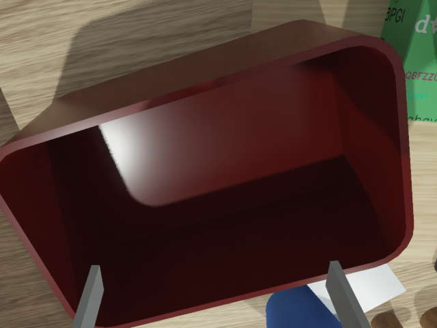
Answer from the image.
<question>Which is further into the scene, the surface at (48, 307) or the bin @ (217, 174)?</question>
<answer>the surface at (48, 307)</answer>
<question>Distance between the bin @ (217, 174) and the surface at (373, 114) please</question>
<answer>about 4.7 inches</answer>
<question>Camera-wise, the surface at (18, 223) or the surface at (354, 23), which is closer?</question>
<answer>the surface at (18, 223)</answer>
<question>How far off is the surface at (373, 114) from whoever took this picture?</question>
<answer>about 8.1 inches</answer>
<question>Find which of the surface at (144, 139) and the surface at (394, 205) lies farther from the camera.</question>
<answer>the surface at (144, 139)</answer>
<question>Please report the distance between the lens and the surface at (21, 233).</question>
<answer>about 7.5 inches</answer>
